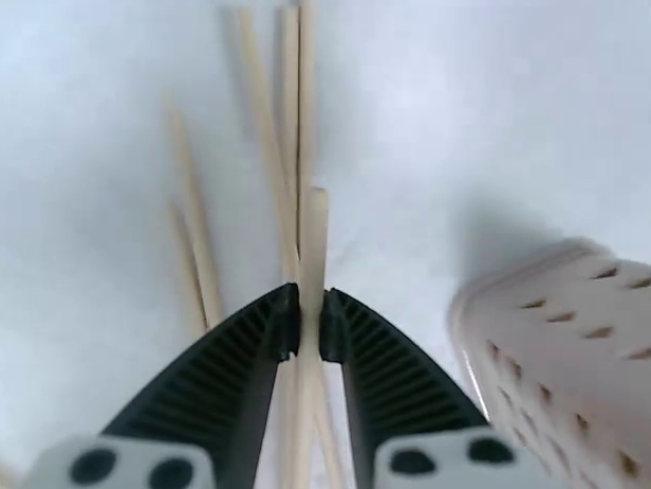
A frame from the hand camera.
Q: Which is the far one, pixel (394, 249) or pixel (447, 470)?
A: pixel (394, 249)
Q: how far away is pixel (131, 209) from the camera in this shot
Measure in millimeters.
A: 174
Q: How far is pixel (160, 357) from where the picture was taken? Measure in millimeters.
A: 181
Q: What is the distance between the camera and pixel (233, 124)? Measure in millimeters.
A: 173
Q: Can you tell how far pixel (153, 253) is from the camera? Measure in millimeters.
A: 176
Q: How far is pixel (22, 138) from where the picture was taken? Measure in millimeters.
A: 168
